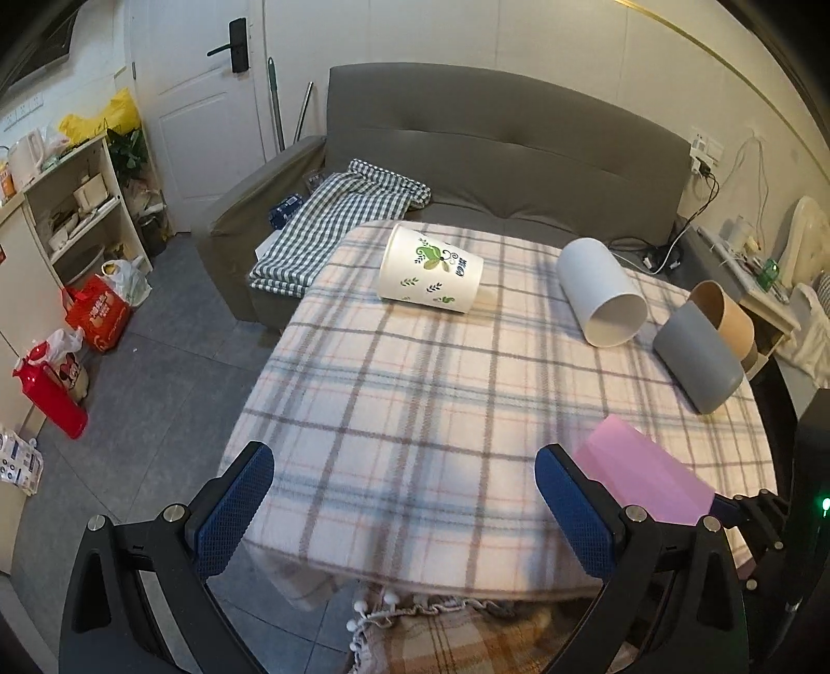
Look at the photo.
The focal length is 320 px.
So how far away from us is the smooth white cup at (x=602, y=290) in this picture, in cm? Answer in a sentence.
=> In camera coordinates, the smooth white cup at (x=602, y=290) has a depth of 23.7 centimeters.
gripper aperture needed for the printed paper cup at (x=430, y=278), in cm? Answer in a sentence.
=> The printed paper cup at (x=430, y=278) is roughly 5.8 centimeters across.
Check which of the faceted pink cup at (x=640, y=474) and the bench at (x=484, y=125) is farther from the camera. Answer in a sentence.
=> Out of the faceted pink cup at (x=640, y=474) and the bench at (x=484, y=125), the one further from the camera is the bench.
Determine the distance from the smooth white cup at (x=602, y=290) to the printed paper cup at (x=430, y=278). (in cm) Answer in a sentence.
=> The distance of the smooth white cup at (x=602, y=290) from the printed paper cup at (x=430, y=278) is about 15.3 centimeters.
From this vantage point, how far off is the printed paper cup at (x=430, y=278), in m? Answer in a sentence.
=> Looking through the camera, the printed paper cup at (x=430, y=278) is about 0.254 meters away.
